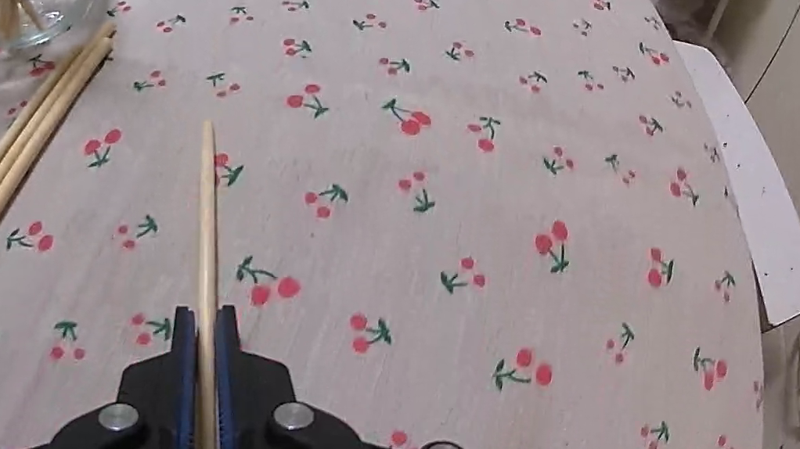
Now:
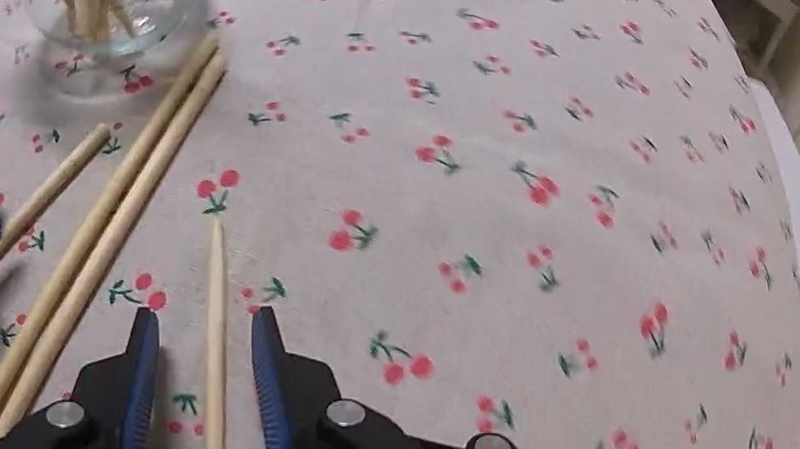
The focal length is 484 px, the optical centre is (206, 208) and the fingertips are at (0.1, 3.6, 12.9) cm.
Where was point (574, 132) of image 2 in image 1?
[452, 72]
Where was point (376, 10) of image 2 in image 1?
out of view
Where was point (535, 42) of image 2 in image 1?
out of view
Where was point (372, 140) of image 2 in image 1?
[244, 94]
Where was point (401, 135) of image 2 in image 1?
[273, 88]
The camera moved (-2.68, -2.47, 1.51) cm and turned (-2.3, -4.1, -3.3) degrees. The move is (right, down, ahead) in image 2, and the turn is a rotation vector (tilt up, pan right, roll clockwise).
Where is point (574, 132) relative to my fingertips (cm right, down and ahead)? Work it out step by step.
In image 1: (452, 72)
Lens distortion: significant, but it mostly cancels in the depth
Corrected for the turn = (452, 72) rotated by (2.3, 4.1, 3.3) degrees = (509, 61)
Shift in y = 61 − 132 = -71 px
Pixels from centre = 61 − 208 = -147 px
Depth = (focal length × move down − pixels from centre × move ahead) ÷ shift = (484 × (-2.47) − (-147) × 1.51) ÷ (-71) = (-1195.48 − (-221.97)) ÷ (-71) = -973.51 ÷ (-71) = 13.7 cm
Right of the camera ≈ 13.4 cm
Down from the camera ≈ -2.8 cm
Offset = (right, down, depth) − fingertips = (13.4, -2.8, 13.7) − (0.1, 3.6, 12.9) = (13.3, -6.4, 0.8) cm
Between the fingers? no
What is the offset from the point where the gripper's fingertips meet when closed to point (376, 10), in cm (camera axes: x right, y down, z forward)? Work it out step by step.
In image 1: out of view, so can't triangulate
Estimated depth ≈ 18.6 cm
Right of the camera ≈ 7.3 cm
Down from the camera ≈ -8.5 cm
Offset = (right, down, depth) − fingertips = (7.3, -8.5, 18.6) − (0.1, 3.6, 12.9) = (7.2, -12.1, 5.7) cm
Between the fingers? no
